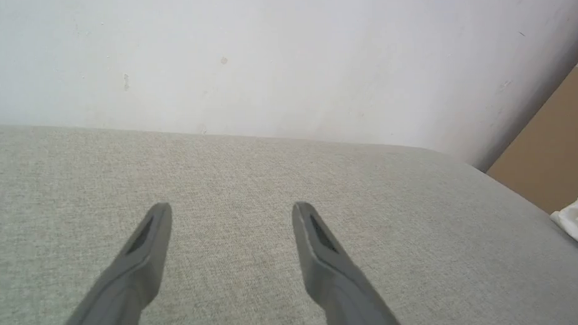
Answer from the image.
Q: Estimate, in the real 3D scene, the distance from point <434, 35> to point <15, 26>.
a) 40.5 cm
b) 63.1 cm
A: b
Q: Depth to point <122, 41>, please.
a) 62.9 cm
b) 18.0 cm
c) 33.7 cm
A: c
Q: Not the pixel distance, the real one: how far is point <122, 41> from point <37, 319>?
a) 15.9 cm
b) 65.7 cm
c) 133.6 cm
d) 32.3 cm
A: d
Q: So how far away from us is point <434, 35> in this picture?
a) 59.2 cm
b) 277.6 cm
c) 128.2 cm
d) 601.0 cm
A: a
Q: Could you estimate how far point <15, 26> is from the camera?
a) 9.2 cm
b) 27.5 cm
c) 47.5 cm
d) 15.9 cm
A: b
Q: distance camera point <5, 242>
a) 12.8 cm
b) 33.5 cm
c) 20.7 cm
A: a
Q: Which is at a greater distance from the camera, point <112, 105> or point <37, 319>?
a) point <112, 105>
b) point <37, 319>
A: a
